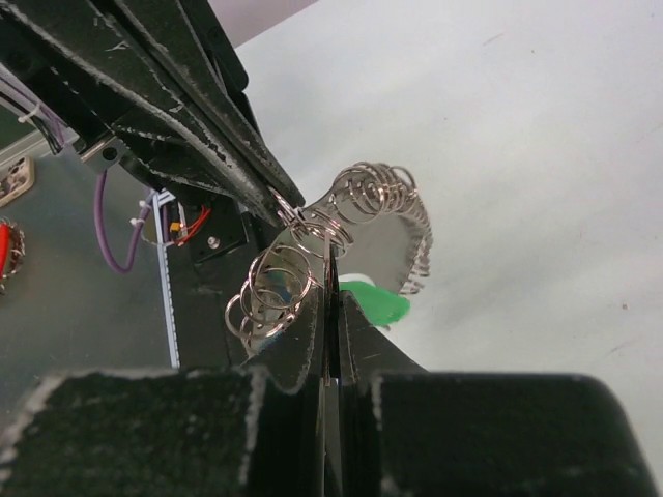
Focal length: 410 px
- Which is nearer to the camera, would you say: pixel (479, 55) or pixel (277, 110)?
- pixel (479, 55)
- what depth is pixel (571, 300) at
Report lengths in centimeters.
- about 33.8 cm
- Compute the depth of pixel (647, 218) in camera coordinates. Report lengths in centimeters.
- about 34.4 cm
- Depth reading at pixel (546, 298) (centimeters)?
- about 34.5 cm
- quick check: pixel (237, 166) or pixel (449, 172) closer to cam?
- pixel (237, 166)
- Between pixel (449, 172) and pixel (647, 218), how far is it (centimeters)?
- about 17.8 cm
